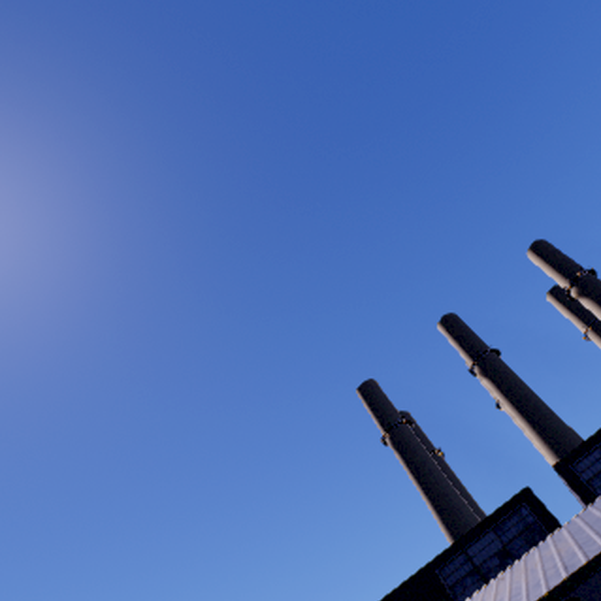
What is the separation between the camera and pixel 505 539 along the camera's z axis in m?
20.5

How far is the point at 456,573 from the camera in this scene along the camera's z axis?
2079cm

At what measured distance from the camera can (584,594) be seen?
15761 millimetres

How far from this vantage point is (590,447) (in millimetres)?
20381

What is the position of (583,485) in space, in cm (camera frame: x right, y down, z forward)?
(969, 631, 1990)

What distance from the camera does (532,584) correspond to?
12.6 metres

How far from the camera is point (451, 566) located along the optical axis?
2102 cm

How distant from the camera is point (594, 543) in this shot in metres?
11.9

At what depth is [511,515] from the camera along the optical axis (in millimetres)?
20787

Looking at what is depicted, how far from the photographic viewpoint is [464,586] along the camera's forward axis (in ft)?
67.0
